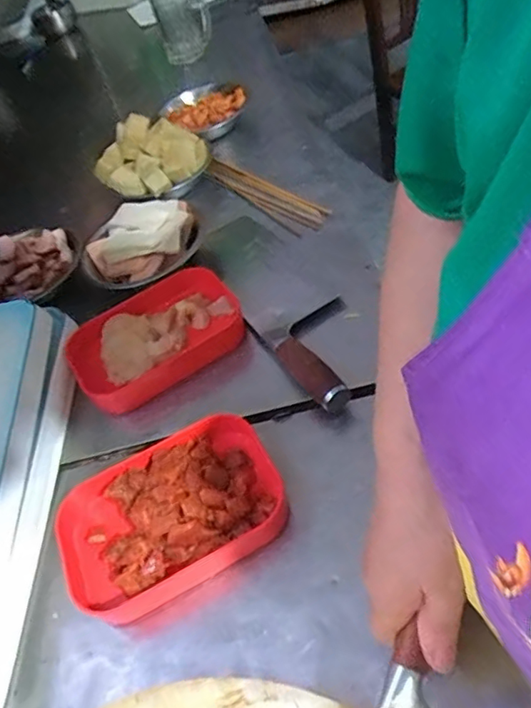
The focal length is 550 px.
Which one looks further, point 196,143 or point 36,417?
point 196,143

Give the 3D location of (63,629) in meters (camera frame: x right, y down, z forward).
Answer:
(-0.167, 0.227, 0.454)

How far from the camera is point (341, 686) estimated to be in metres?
0.38

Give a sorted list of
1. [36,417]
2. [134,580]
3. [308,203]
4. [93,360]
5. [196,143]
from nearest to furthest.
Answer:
[134,580]
[36,417]
[93,360]
[308,203]
[196,143]

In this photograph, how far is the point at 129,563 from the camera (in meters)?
0.44

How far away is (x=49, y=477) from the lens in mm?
532

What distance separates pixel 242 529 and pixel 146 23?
4.856 ft

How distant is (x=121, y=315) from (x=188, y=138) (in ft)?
1.15

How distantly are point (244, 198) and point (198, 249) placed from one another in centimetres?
15.7

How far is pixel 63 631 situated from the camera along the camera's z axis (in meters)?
0.45

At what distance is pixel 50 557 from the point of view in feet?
1.61

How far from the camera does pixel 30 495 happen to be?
512 millimetres

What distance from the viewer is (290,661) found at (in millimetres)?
402

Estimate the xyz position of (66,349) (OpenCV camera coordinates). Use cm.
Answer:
(-22.3, -0.5, 61.9)

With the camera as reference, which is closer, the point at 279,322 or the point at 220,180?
the point at 279,322

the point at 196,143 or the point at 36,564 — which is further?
the point at 196,143

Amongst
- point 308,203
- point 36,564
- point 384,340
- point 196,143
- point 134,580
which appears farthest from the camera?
point 196,143

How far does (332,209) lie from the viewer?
724 mm

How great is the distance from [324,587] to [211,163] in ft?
2.03

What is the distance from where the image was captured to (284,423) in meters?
0.54

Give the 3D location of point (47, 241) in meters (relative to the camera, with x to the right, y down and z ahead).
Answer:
(-0.302, -0.156, 0.763)

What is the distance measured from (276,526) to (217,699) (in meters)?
0.13

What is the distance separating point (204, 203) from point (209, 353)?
0.895ft
